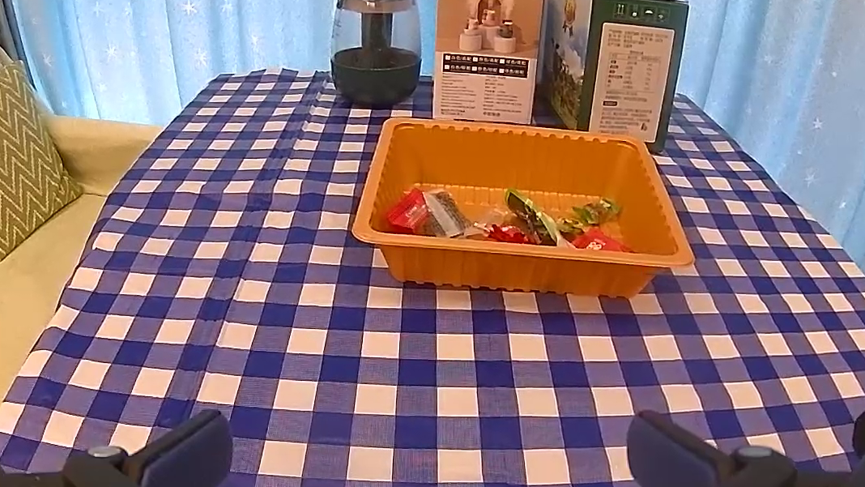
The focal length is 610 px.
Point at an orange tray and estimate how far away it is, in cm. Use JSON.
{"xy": [562, 171], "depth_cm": 62.6}
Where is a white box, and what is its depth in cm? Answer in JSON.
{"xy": [486, 17], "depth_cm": 71.7}
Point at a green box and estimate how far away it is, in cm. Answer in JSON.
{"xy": [611, 39], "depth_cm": 64.9}
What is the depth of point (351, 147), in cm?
71.4
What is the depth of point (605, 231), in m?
0.588
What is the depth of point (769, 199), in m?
0.663
